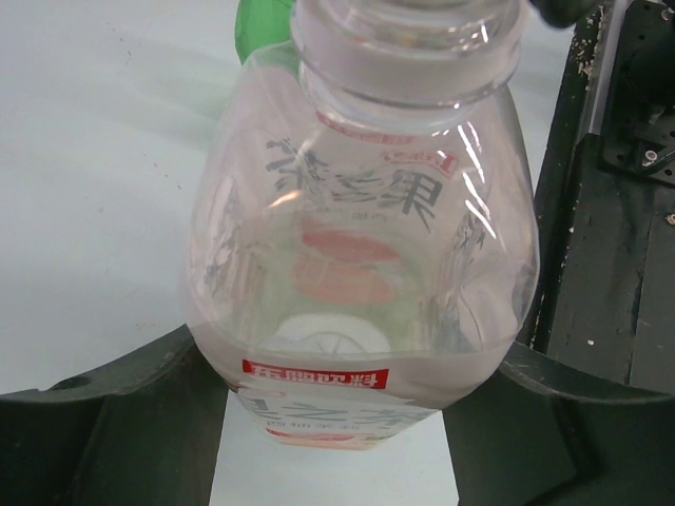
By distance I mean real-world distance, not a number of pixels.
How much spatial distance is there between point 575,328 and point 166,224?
32.8cm

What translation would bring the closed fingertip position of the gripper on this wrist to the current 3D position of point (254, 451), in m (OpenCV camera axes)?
(-0.057, 0.116, 0.131)

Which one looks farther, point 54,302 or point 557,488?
point 54,302

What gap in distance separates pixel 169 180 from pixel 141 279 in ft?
0.28

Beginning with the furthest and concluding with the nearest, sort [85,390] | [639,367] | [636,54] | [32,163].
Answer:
[636,54], [32,163], [639,367], [85,390]

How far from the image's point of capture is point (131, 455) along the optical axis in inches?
2.81

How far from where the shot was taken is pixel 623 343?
0.30 metres

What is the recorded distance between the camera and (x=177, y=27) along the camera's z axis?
0.40m

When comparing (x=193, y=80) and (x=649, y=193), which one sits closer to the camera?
(x=649, y=193)

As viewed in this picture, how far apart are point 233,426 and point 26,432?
25.8 cm

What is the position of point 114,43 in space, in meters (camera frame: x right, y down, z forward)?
(-0.216, -0.202, 0.388)

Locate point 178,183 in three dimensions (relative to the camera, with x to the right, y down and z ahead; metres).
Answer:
(-0.136, -0.060, 0.343)

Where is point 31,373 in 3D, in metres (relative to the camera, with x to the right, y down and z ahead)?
(-0.224, 0.085, 0.295)

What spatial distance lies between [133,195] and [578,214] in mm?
367

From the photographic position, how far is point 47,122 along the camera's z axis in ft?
1.18

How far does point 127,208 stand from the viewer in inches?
13.22

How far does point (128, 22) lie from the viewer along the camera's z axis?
1.302 feet

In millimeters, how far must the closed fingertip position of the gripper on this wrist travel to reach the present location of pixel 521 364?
74

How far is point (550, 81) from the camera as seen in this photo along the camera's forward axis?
38.0 centimetres

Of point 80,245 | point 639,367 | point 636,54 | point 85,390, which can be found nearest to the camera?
point 85,390

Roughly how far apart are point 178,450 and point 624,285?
341 millimetres

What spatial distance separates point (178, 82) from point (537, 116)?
1.074ft

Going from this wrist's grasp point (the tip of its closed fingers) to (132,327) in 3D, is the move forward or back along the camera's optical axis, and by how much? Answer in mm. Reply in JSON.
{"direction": "forward", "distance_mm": 156}

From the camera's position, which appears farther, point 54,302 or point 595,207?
point 595,207

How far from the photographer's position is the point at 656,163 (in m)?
0.34

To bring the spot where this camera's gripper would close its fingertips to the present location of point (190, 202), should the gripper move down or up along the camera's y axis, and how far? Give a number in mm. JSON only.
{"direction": "up", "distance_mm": 61}

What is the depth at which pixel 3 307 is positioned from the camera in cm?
31.0
